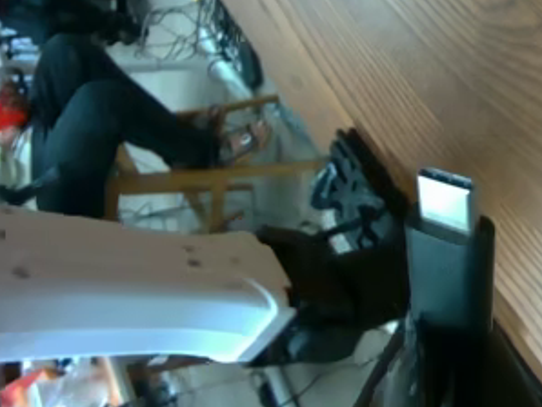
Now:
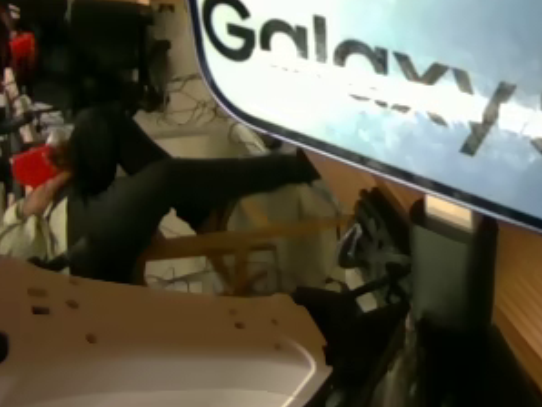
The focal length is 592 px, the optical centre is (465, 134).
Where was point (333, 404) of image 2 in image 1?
[297, 345]
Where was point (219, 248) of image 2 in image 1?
[194, 185]
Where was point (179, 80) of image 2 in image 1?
[158, 13]
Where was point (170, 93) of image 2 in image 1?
[148, 26]
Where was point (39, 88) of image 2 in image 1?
[10, 13]
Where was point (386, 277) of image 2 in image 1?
[359, 219]
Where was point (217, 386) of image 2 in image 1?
[170, 321]
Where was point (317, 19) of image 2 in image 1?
moved
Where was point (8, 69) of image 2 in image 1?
out of view
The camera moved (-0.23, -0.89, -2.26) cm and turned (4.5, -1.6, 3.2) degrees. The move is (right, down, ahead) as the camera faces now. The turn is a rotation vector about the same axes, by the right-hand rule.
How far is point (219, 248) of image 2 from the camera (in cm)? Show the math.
Same point in image 1: (194, 185)
Lens distortion: small
Corrected for the turn = (194, 185) rotated by (-4.5, 1.6, -3.2) degrees = (215, 246)
Parallax in x = 215 - 219 = -4 px, too small to triangulate
Depth by eye ~ 185.1 cm
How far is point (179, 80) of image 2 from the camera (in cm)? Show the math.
Same point in image 1: (158, 13)
Lens distortion: small
Corrected for the turn = (158, 13) rotated by (-4.5, 1.6, -3.2) degrees = (177, 78)
Parallax in x = 177 - 179 = -2 px, too small to triangulate
Depth by eye ~ 340.0 cm
